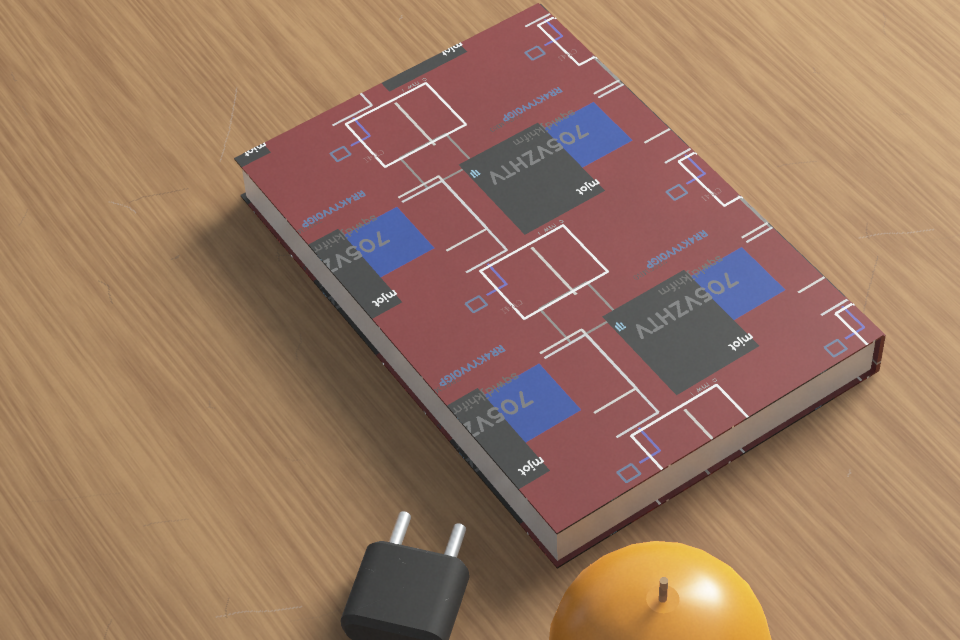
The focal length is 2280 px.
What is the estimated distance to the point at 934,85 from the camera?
883 millimetres

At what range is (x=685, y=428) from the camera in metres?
0.76

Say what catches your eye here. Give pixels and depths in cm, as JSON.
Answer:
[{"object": "book", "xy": [557, 278], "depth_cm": 80.0}]

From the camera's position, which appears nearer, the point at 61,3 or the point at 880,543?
the point at 880,543

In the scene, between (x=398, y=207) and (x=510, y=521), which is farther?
(x=398, y=207)

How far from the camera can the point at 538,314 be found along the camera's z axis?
791mm

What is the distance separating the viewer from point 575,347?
30.75 inches

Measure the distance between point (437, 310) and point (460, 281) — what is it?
0.050 ft

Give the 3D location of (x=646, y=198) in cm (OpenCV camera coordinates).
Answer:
(6.0, -4.4, 82.2)

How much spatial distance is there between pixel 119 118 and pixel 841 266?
0.929 feet

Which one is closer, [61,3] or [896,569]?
[896,569]

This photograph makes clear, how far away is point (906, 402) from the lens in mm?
789

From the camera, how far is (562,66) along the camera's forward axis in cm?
86.5

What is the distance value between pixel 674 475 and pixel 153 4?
313 mm

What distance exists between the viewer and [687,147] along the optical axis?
0.84m

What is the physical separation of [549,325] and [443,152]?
0.09 m

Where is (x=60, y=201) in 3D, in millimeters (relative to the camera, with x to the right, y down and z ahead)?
(-158, -45, 859)

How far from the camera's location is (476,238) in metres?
0.81
